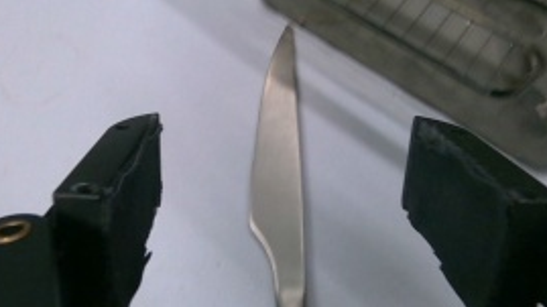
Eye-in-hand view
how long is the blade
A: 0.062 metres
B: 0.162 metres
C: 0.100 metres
C
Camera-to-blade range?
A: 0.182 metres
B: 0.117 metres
A
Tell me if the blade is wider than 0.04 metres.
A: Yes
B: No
B
